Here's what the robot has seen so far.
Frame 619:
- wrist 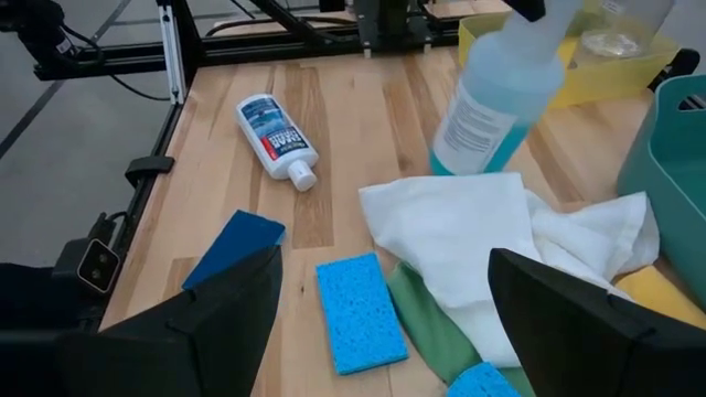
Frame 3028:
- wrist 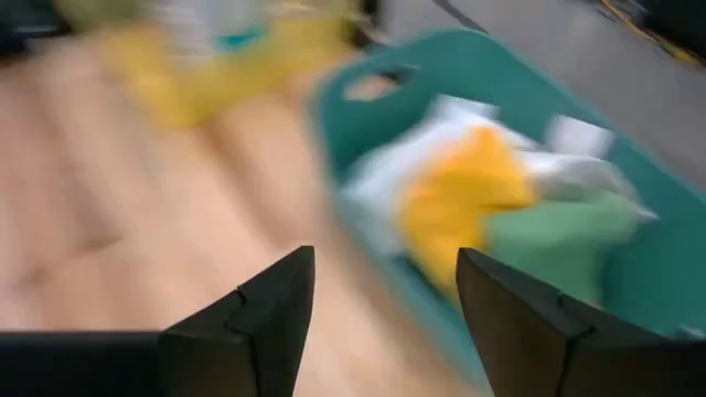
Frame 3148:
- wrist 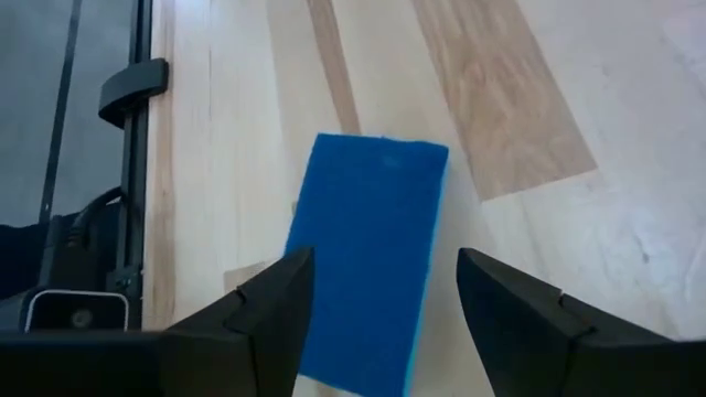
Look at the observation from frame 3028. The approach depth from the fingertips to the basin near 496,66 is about 229 millimeters.
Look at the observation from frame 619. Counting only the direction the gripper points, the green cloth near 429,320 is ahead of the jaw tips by 175 millimeters.
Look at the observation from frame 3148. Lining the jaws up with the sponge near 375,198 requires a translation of 1 millimeter to the left and 2 millimeters up.
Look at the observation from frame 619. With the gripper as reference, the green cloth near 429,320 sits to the right.
